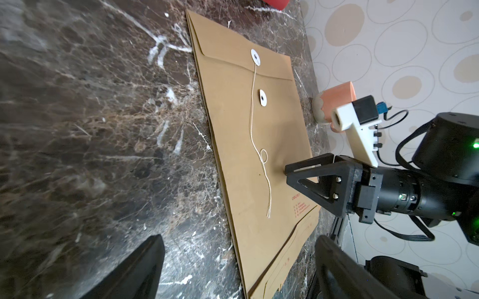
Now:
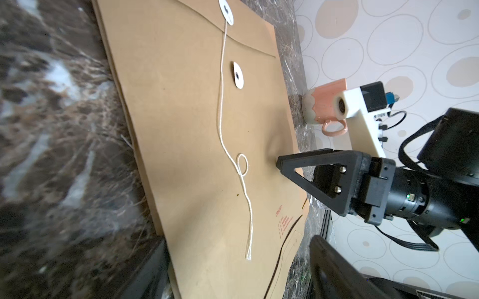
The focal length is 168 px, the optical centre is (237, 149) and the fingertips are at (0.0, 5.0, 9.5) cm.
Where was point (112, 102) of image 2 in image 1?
[189, 106]
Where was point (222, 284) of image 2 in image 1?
[251, 221]
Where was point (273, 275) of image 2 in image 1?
[288, 239]
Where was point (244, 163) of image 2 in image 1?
[264, 155]
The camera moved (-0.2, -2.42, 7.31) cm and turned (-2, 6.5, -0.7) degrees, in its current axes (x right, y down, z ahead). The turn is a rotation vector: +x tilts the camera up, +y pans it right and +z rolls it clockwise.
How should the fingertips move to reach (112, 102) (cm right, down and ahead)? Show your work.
In image 1: (189, 106)
Lens distortion: small
Corrected for the turn = (189, 106) rotated by (2, -6.5, 0.7) degrees = (168, 97)
Disparity in x = 168 - 112 = 56 px
Pixels from centre = 168 - 237 = -69 px
Depth = (focal length * move right - pixels from centre * move ahead) / disparity = (168 * (-0.2) - (-69) * 7.31) / 56 = (-33.6 - (-504.39)) / 56 = 470.79 / 56 = 8.4 cm
Right of the camera: about -6.2 cm
Down from the camera: about -2.2 cm
Offset = (right, down, depth) - fingertips = (-6.2, -2.2, 8.4) - (0.0, 5.0, 9.5) = (-6.2, -7.2, -1.1) cm
Between the fingers? no
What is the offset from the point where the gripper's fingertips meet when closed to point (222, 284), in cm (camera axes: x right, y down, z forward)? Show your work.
In image 1: (251, 221)
Lens distortion: small
Corrected for the turn = (251, 221) rotated by (2, -6.5, 0.7) degrees = (231, 214)
Disparity in y = 214 - 284 = -70 px
Pixels from centre = 214 - 149 = 65 px
Depth = (focal length * move down - pixels from centre * move ahead) / disparity = (168 * (-2.42) - 65 * 7.31) / (-70) = (-406.56 - 475.15) / (-70) = -881.71 / (-70) = 12.6 cm
Right of the camera: about -1.1 cm
Down from the camera: about 9.6 cm
Offset = (right, down, depth) - fingertips = (-1.1, 9.6, 12.6) - (0.0, 5.0, 9.5) = (-1.1, 4.6, 3.1) cm
Between the fingers? no
